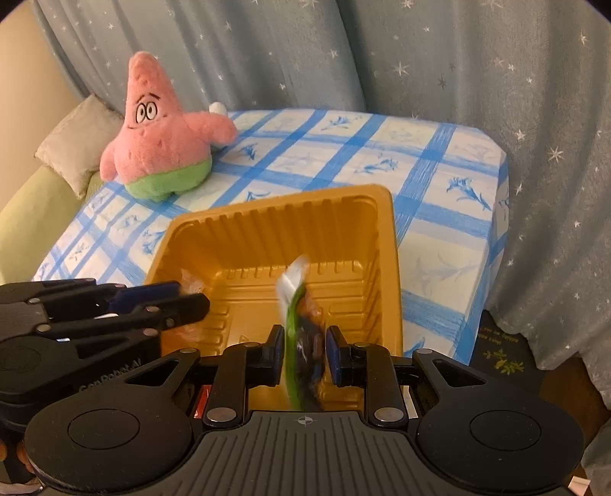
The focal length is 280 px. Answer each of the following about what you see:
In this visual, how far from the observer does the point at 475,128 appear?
35.9 centimetres

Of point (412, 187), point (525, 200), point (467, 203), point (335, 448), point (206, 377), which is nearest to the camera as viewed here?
point (335, 448)

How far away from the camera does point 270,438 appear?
0.050 m

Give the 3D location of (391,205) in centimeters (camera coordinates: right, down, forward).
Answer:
(6.5, -4.4, 20.5)

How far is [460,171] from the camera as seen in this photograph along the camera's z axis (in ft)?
1.007

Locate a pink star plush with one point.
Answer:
[160, 137]

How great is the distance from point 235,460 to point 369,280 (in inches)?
7.47

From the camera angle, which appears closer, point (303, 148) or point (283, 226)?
point (283, 226)

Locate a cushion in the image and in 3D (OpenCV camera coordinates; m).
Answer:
(73, 141), at (-1.072, -0.566, 0.902)

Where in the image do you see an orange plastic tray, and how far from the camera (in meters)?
(386, 214), 0.201 meters

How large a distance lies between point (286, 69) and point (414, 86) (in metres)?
0.251

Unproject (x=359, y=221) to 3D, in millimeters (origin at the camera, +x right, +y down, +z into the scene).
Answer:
(45, -36, 234)

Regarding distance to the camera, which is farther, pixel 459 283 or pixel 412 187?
pixel 412 187

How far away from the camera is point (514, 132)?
342mm

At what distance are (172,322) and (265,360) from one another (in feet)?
0.262

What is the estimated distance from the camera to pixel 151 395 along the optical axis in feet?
0.193

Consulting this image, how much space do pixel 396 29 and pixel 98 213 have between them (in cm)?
70.9

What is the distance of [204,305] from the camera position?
178mm

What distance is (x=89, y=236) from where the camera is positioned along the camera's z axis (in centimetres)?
47.0

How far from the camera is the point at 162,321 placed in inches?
5.45
